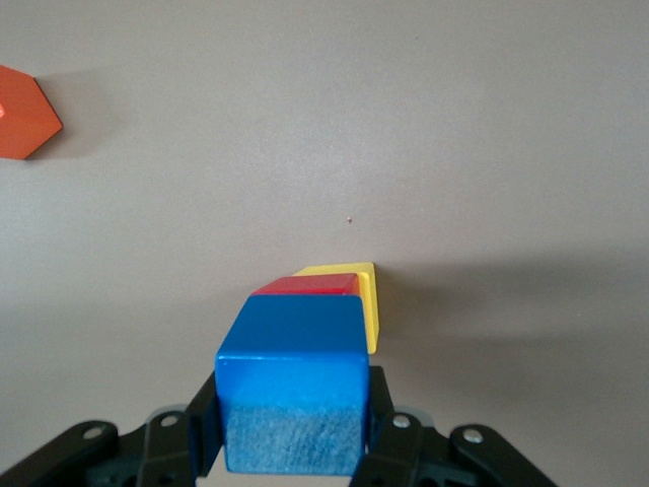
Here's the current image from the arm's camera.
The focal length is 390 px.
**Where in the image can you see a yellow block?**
(x=371, y=304)

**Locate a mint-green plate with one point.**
not in frame

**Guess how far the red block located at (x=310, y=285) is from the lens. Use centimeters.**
19.9

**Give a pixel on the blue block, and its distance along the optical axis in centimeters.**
(x=293, y=380), 12.5cm

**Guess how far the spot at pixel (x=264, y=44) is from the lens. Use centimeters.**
27.5

